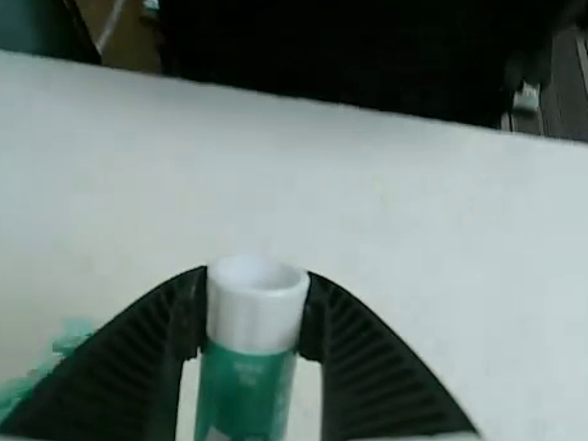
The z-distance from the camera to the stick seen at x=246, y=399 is 12.7 cm.
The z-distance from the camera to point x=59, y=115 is 49.3 cm.
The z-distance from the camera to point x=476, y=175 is 46.7 cm.
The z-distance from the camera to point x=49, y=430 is 8.4 cm.
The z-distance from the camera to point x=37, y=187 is 45.1 cm.
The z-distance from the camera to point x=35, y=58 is 53.2 cm.
